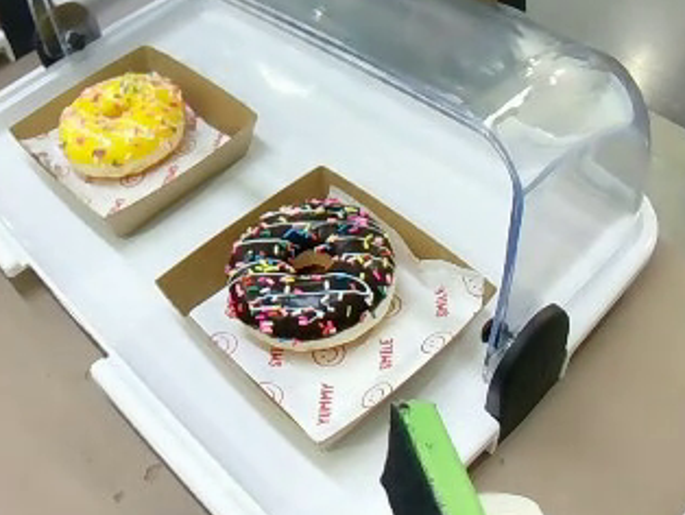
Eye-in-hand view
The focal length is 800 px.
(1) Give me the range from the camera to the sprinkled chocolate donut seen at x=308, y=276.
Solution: The z-distance from the camera to the sprinkled chocolate donut seen at x=308, y=276 is 16 in.
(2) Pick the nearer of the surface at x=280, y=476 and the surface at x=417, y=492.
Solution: The nearer to the camera, of the surface at x=280, y=476 and the surface at x=417, y=492, is the surface at x=417, y=492.
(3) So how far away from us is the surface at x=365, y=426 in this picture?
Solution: The camera depth at the surface at x=365, y=426 is 16 in.
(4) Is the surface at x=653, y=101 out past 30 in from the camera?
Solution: Yes
